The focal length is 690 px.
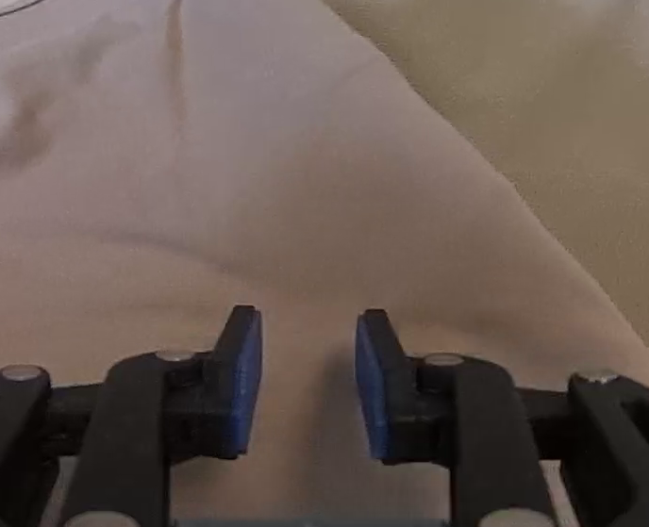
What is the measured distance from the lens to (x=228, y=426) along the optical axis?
9.3cm

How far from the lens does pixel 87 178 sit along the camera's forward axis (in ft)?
0.577

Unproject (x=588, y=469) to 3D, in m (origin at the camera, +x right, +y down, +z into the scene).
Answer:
(0.031, 0.026, 0.079)

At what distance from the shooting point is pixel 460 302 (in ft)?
0.506

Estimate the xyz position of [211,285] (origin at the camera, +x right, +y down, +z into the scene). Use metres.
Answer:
(-0.025, 0.005, 0.160)

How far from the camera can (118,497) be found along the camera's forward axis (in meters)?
0.065

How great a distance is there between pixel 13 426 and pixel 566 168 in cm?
30.6

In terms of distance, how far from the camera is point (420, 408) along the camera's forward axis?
0.095 metres

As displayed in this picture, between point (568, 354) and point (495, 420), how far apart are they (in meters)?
0.073

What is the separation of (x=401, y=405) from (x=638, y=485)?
0.124ft

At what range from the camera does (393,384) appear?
101 mm

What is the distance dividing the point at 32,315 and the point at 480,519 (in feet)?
0.421

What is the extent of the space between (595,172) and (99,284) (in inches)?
10.06

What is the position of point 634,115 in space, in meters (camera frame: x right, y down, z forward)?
(0.165, -0.074, 0.345)

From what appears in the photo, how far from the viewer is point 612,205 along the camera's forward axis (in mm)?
322

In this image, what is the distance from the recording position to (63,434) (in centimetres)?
8.5

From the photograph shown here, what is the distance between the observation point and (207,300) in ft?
0.519

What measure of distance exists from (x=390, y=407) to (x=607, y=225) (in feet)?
0.842
